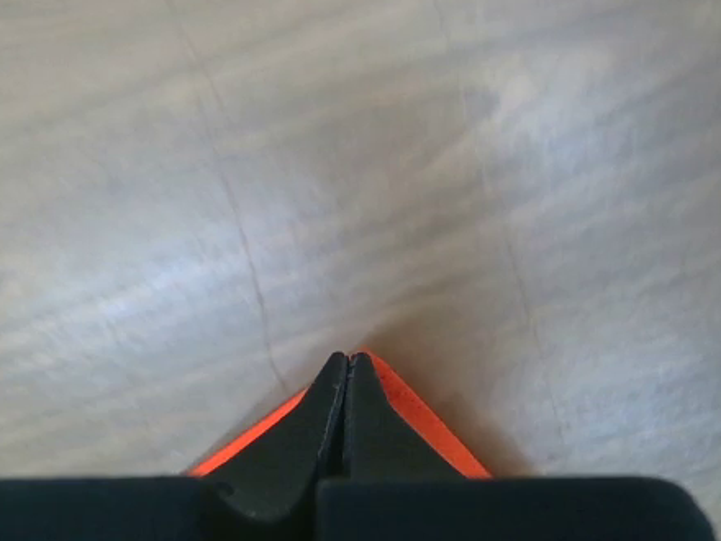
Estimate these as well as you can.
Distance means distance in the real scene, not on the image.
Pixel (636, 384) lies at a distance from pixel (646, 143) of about 6.6 cm.
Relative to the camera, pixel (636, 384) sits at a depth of 17.6 cm.
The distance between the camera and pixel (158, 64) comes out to 17.9 cm.
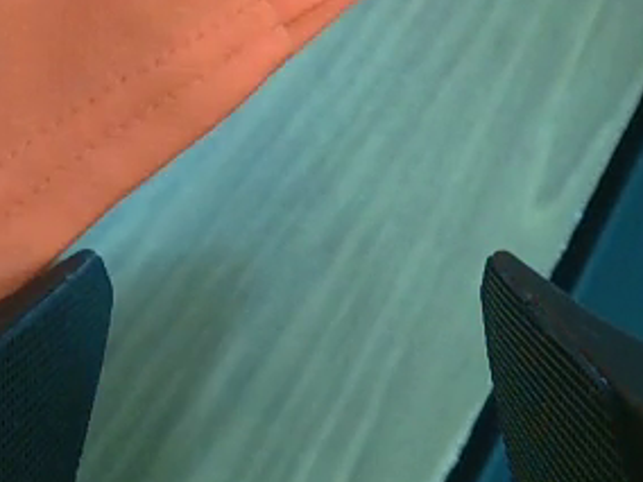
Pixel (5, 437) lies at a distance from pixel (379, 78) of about 12.2 cm.
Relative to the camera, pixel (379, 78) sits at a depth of 20.0 cm.
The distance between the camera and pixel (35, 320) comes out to 11.5 cm.
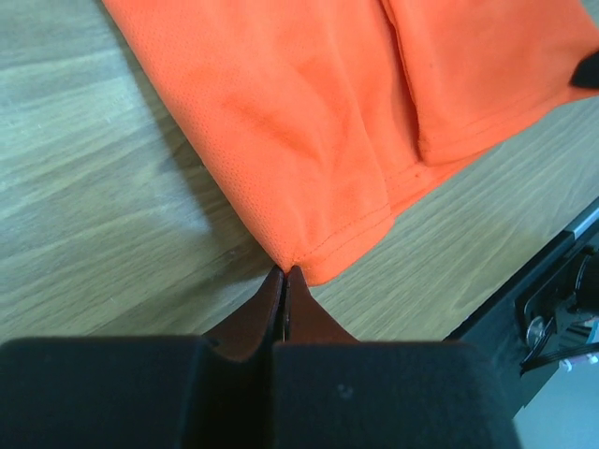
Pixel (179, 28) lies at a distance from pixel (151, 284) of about 9.9 cm.
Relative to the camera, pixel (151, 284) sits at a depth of 15.1 cm.
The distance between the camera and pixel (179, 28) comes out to 13.1 cm.
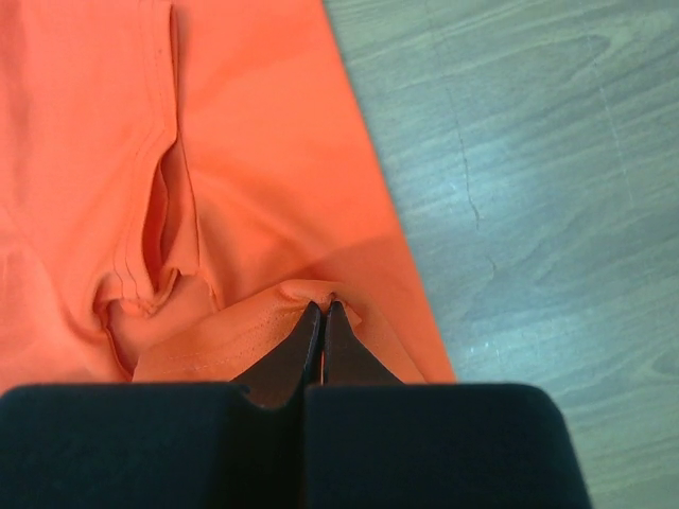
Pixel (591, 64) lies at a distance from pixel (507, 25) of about 4.4 cm.
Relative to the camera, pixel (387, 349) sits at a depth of 19.6 cm.
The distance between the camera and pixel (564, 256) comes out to 20.6 cm.
